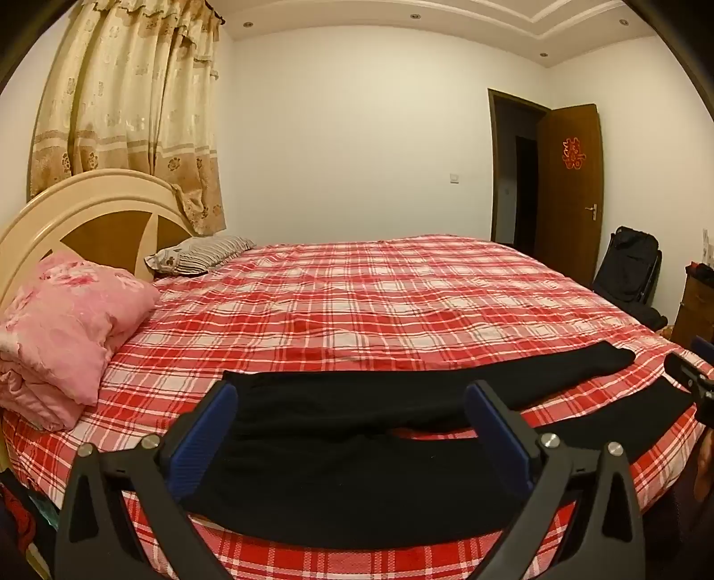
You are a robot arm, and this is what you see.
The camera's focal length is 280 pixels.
is point (163,162) nearer to camera compared to point (316,90)

Yes

the depth at point (382,217)? Roughly is fine.

Approximately 225 cm.

How far back from the lens is point (318,289)? Roughly is fine.

Roughly 83 cm from the viewpoint.

What's the z-distance of point (432,336) from the camera? Roughly is fine.

Maybe 57 cm.

Next: point (199,112) or point (277,106), which is closer to the camera?

Pretty sure it's point (199,112).

